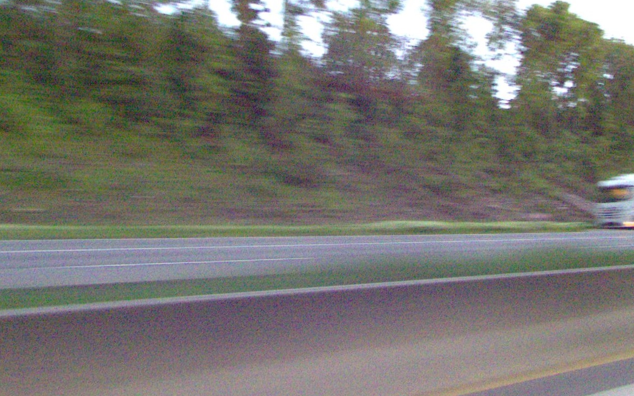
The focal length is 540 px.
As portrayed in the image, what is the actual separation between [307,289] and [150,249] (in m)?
13.6

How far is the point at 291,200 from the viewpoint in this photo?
42.2 m

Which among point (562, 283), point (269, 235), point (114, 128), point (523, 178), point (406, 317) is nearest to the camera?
point (406, 317)

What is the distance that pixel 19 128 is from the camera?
42.9 meters

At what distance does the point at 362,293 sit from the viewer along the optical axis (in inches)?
154

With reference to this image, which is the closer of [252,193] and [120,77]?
[252,193]

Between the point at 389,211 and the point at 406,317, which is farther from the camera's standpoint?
the point at 389,211

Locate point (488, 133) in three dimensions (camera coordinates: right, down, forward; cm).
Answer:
(2159, -780, 6676)

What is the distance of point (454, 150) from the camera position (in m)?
63.1

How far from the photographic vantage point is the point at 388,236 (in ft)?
80.1

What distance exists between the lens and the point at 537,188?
58.5m

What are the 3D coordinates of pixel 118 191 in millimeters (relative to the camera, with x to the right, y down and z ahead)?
(-13053, -366, 36821)

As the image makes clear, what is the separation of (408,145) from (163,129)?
2366 centimetres

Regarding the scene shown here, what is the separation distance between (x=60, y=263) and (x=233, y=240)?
766 centimetres

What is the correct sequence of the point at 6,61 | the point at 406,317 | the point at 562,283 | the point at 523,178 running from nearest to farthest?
the point at 406,317
the point at 562,283
the point at 6,61
the point at 523,178

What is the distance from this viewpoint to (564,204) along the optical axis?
2231 inches

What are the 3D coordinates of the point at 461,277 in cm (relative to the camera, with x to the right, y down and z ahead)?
(121, 64, 448)

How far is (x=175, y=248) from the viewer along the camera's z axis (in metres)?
17.0

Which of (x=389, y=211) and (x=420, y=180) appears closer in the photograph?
(x=389, y=211)

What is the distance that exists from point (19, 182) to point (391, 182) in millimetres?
29287

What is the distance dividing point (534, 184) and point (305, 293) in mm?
58241

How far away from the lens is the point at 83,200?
3458 centimetres

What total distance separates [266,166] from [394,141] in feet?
50.4
